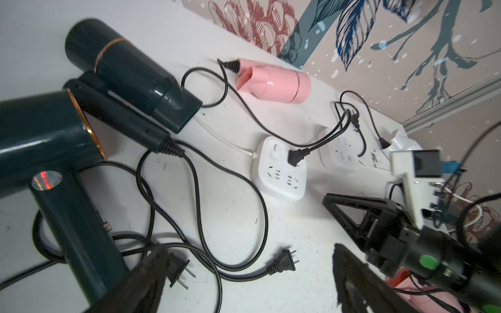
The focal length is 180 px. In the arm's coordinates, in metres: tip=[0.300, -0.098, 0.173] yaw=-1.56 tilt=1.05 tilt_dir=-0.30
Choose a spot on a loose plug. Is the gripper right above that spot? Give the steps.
Loose plug: pixel (177, 268)
Where the gripper would land: (190, 255)
Error right in the image ≈ -0.014 m
Error up in the image ≈ -0.013 m
Image right, in the arm's axes = (cos(yaw), sin(yaw)) = (cos(-1.56), sin(-1.56)) = (0.011, -1.000)
Image up, in the arm's axes = (-sin(yaw), cos(yaw)) = (1.000, 0.011)
Move = error right · image right + error up · image up = -0.014 · (0.011, -1.000) + (-0.013) · (1.000, 0.011) = (-0.013, 0.014) m
Target = tip + move = (0.300, -0.098) + (-0.013, 0.014) = (0.287, -0.084) m
Length of the move = √((-0.013)² + 0.014²) = 0.019 m
Lined up (within 0.02 m)? 0.019 < 0.02, so yes
